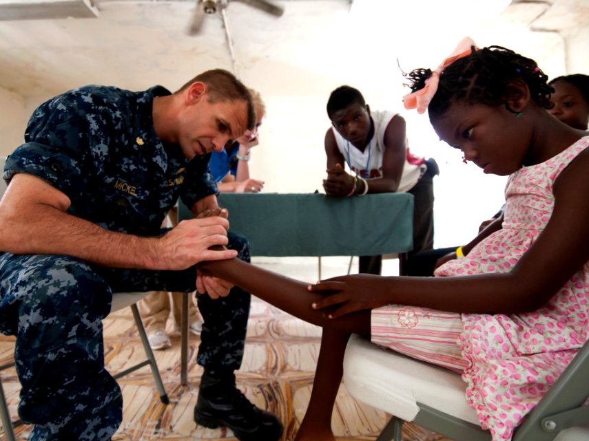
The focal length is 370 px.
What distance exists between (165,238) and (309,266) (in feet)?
16.2

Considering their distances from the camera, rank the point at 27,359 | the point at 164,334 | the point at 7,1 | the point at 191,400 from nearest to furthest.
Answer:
the point at 27,359 < the point at 191,400 < the point at 164,334 < the point at 7,1

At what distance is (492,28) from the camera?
14.8 ft

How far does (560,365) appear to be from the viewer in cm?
63

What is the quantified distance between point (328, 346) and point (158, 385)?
3.36 ft

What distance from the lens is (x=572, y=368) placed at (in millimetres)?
538

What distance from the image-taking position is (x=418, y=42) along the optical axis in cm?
474

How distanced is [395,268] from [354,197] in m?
3.85

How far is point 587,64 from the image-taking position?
174 inches

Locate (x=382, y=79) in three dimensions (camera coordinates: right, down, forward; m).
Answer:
(1.42, -2.27, 5.85)

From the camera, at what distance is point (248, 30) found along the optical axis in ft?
15.0

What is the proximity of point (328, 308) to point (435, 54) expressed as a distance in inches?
208

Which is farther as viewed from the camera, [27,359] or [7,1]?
[7,1]

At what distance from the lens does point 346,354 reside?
760 mm

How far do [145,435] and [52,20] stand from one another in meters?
4.90

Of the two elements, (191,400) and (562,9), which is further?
(562,9)

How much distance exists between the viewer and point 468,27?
176 inches

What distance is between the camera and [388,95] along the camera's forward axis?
6252 mm

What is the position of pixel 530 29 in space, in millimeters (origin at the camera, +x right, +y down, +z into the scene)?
(2969, -2405, 4551)

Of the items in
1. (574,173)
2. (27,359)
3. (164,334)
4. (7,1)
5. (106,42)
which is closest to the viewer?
(574,173)

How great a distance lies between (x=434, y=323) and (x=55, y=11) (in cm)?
499

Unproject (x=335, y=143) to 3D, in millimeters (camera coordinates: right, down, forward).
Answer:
(285, -539, 2554)

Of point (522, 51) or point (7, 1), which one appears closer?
point (7, 1)
